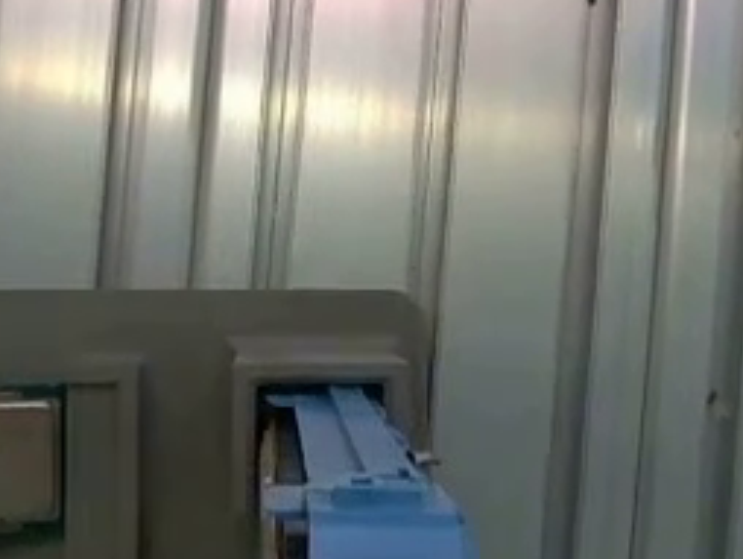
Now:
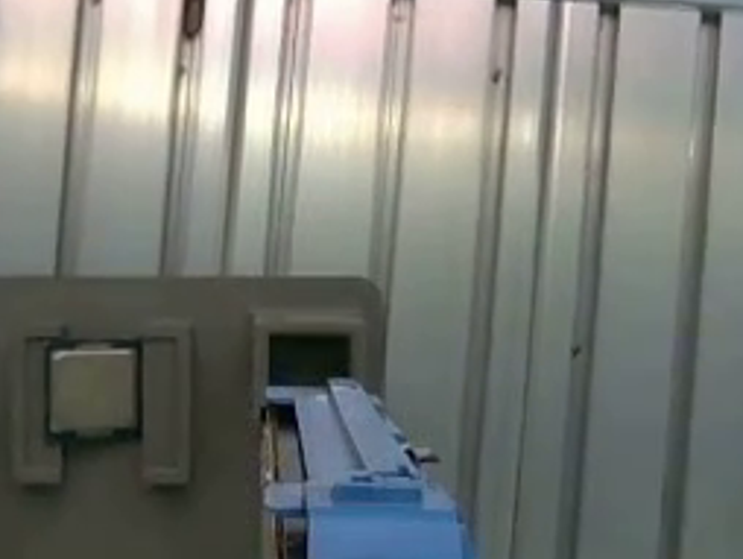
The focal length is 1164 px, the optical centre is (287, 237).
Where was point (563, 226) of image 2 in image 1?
[694, 220]
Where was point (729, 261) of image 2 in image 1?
out of view
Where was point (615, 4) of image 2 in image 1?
out of view
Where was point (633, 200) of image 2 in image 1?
out of view
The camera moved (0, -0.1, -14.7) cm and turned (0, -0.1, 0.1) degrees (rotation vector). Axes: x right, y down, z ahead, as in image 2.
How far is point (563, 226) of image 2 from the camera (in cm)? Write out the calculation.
In image 1: (694, 220)
Lens distortion: small
Corrected for the turn = (694, 220) rotated by (0, 0.1, -0.1) degrees = (696, 219)
Parallax in x = 696 - 563 = 133 px
Pixels from centre = 696 - 287 = 409 px
Depth = (focal length * move right - pixels from centre * move ahead) / parallax = (1164 * 0 - 409 * (-14.7)) / 133 = (0 - (-6012.3)) / 133 = 6012.3 / 133 = 45.2 cm
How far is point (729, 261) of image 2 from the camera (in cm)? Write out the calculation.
In image 1: out of view, so can't triangulate
Depth by eye ≈ 44.7 cm
